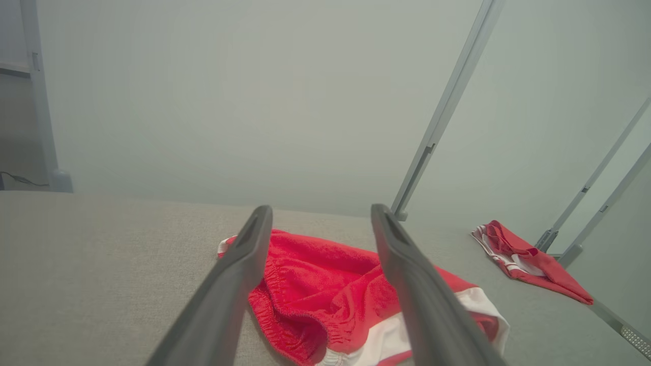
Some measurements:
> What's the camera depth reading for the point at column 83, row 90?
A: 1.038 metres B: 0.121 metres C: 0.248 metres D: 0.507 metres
D
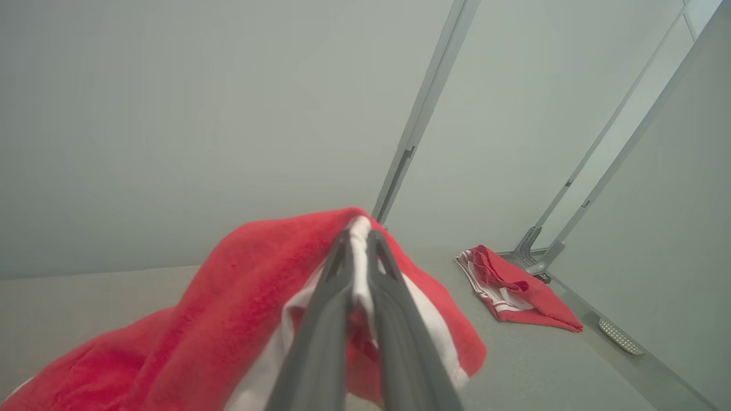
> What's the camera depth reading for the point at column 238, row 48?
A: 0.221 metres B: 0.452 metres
B
